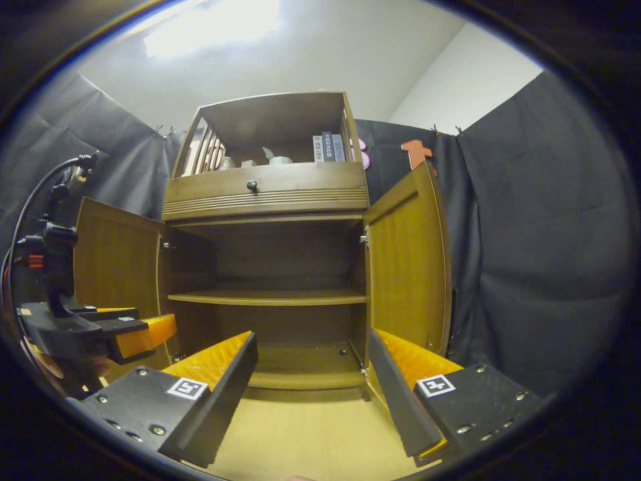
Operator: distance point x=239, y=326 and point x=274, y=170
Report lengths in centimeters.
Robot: 71.2 cm
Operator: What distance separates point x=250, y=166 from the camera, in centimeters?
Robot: 83.3 cm
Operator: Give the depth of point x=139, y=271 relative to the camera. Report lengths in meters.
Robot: 0.376 m
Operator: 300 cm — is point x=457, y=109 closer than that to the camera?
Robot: Yes
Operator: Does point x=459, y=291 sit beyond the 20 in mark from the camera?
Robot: Yes
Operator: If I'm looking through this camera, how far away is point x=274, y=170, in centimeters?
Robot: 54.0 cm
